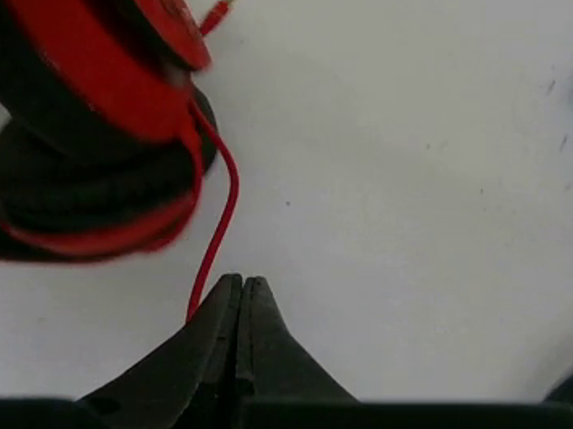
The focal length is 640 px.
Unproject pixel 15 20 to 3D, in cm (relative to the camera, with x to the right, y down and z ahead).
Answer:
(-8.0, -5.8, 18.4)

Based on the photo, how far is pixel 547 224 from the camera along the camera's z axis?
40.9cm

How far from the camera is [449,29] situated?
1.211ft

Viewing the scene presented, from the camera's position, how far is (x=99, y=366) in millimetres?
332

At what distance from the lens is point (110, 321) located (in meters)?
0.330

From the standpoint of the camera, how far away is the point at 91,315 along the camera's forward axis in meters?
0.327

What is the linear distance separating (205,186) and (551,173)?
0.221 m

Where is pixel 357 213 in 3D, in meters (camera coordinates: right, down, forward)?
(0.041, 0.000, 0.366)

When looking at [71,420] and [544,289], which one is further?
[544,289]

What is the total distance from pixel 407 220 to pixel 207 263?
0.122 metres

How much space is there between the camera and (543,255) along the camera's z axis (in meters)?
0.411

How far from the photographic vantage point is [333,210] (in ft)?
1.186

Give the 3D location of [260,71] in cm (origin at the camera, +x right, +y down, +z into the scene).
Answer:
(-1.4, -7.6, 33.8)

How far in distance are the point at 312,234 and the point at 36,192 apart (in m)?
0.177

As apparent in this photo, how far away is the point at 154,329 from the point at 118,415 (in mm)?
276

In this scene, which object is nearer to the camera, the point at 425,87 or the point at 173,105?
the point at 173,105

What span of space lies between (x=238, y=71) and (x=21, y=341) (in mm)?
178

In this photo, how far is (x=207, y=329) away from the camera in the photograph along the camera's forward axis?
106 millimetres

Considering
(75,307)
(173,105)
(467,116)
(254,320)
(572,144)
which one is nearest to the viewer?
(254,320)

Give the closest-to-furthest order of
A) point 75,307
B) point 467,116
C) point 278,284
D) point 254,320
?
point 254,320
point 75,307
point 278,284
point 467,116

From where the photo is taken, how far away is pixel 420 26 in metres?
0.363

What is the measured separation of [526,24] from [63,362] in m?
0.329

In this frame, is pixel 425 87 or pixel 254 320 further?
pixel 425 87
